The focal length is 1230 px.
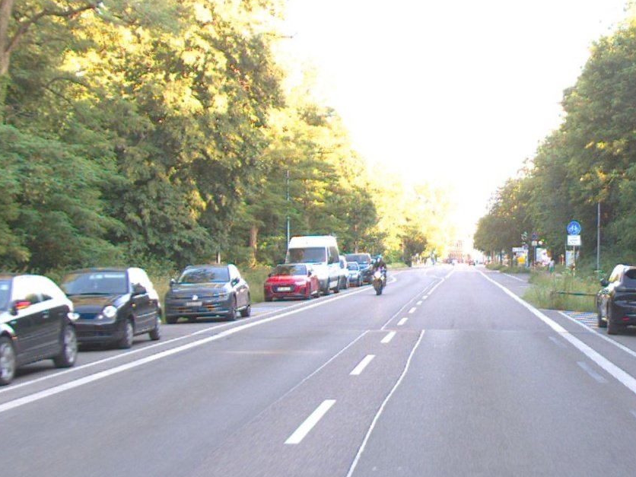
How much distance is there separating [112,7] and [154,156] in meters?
20.0

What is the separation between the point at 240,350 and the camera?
21357 millimetres

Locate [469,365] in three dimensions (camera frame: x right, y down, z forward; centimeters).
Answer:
(215, 172, 1731)

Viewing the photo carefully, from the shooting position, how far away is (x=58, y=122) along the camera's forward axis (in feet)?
144

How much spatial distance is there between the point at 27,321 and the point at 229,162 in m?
38.7

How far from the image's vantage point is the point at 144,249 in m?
55.8

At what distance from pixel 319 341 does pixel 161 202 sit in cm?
3422

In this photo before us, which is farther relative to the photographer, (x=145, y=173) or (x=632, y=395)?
(x=145, y=173)

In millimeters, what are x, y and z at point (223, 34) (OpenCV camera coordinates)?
(-4149, -8638, 55913)

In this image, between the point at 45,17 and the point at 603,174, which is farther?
the point at 603,174

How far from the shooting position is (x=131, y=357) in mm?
20640

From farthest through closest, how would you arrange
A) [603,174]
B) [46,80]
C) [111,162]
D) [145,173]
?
[603,174] → [145,173] → [111,162] → [46,80]

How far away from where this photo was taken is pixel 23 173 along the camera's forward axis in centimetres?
4337

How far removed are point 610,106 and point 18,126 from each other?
40076 mm

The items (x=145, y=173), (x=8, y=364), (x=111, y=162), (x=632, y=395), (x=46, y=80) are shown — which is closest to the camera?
(x=632, y=395)

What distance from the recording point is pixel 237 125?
57.1 metres

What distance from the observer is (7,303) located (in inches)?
683

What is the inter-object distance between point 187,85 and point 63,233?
38.2 feet

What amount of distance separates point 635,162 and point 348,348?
158ft

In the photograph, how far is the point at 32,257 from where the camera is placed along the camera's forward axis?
42.4m

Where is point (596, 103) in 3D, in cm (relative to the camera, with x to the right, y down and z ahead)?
(1634, -767, 7122)

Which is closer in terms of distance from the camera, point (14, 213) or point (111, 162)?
point (14, 213)

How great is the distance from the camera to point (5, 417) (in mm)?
13062
